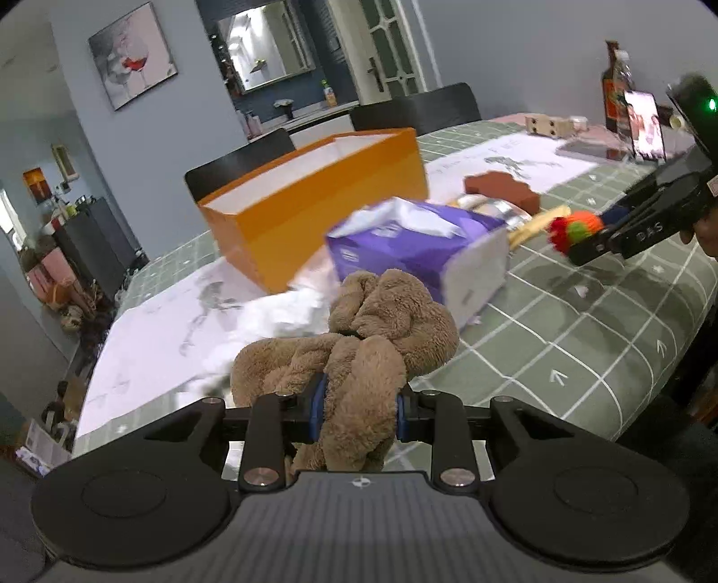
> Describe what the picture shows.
A black two-jawed gripper holds a fuzzy brown cloth-like item over a green checked table with an orange open box, a purple and white pack and other objects, while another gripper at the right holds a colorful item.
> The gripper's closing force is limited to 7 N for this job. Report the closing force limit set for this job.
7 N
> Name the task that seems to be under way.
Picking up items from a table
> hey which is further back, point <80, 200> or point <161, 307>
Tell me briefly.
Farther: point <80, 200>
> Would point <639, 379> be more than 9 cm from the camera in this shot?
yes
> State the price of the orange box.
I can't tell the price of the orange box from a photo.
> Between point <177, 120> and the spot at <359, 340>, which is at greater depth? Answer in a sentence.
Point <177, 120> sits farther back.
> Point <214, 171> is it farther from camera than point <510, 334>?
yes
